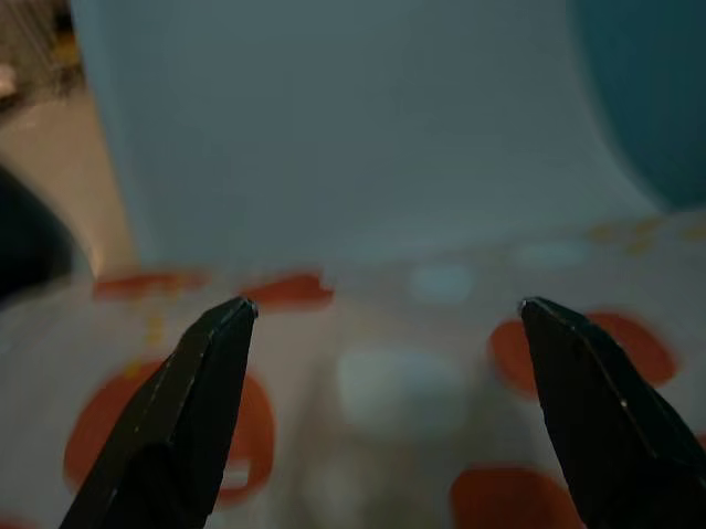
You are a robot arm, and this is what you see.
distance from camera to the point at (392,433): 0.181 meters.
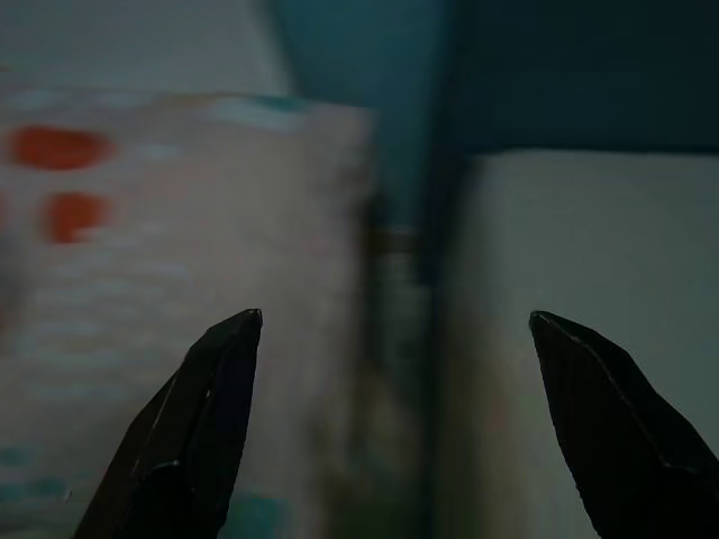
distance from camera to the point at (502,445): 0.362 meters.
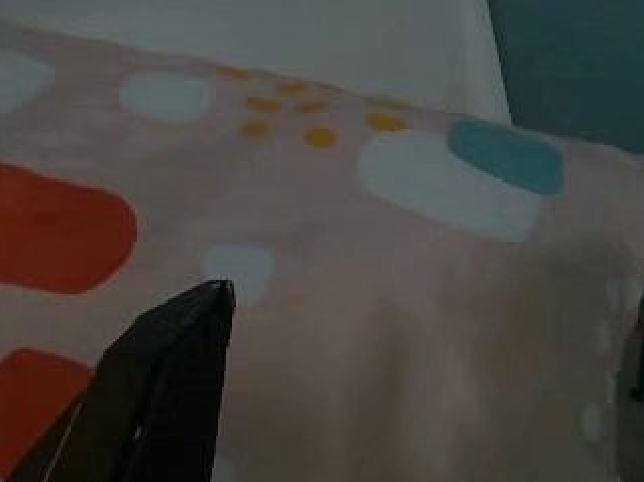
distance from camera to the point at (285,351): 0.267 meters.
